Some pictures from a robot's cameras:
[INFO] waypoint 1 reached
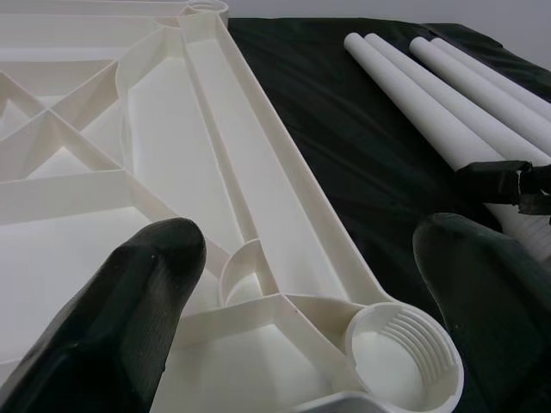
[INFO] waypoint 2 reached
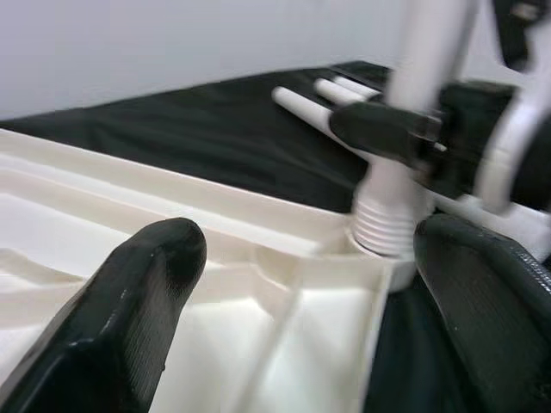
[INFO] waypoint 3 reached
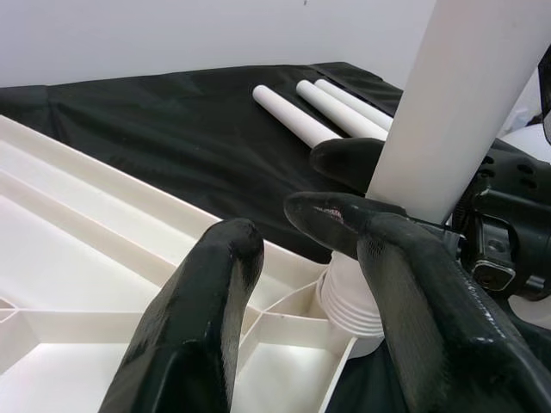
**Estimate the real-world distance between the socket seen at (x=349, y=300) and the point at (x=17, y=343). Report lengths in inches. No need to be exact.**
7

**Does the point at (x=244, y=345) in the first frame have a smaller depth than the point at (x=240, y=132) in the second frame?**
Yep

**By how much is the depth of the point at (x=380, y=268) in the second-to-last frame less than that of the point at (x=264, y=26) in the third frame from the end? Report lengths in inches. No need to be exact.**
10

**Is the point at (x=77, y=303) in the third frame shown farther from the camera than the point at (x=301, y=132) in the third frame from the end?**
Nope

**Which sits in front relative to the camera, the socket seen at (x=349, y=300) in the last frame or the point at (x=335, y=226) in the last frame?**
point at (x=335, y=226) in the last frame

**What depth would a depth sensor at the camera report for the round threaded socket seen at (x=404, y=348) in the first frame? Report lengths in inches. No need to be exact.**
7

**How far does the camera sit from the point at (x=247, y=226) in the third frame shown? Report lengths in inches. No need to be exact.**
4

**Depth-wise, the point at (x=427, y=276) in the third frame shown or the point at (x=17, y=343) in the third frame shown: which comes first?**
point at (x=427, y=276) in the third frame shown

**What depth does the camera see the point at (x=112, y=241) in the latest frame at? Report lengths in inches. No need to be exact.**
9

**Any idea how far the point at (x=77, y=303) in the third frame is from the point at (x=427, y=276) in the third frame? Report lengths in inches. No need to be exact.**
8

